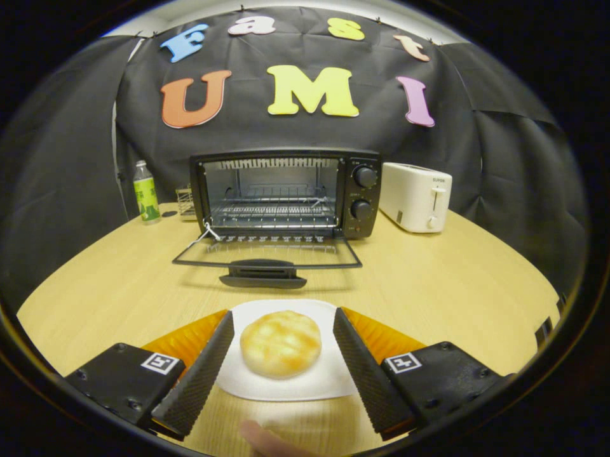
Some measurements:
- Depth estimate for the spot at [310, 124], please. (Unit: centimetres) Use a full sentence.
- The spot at [310, 124] has a depth from the camera of 67.0 centimetres.
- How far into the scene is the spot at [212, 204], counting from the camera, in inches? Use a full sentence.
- Relative to the camera, the spot at [212, 204] sits at a depth of 14.4 inches.
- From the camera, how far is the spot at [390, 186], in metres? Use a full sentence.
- The spot at [390, 186] appears at a camera distance of 0.511 metres.
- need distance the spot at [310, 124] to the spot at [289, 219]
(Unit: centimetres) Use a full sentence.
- The actual distance between the spot at [310, 124] and the spot at [289, 219] is close to 49.4 centimetres.
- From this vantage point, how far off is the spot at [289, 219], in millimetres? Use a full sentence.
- The spot at [289, 219] is at a depth of 412 millimetres.
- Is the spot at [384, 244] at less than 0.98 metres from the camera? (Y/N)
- Y
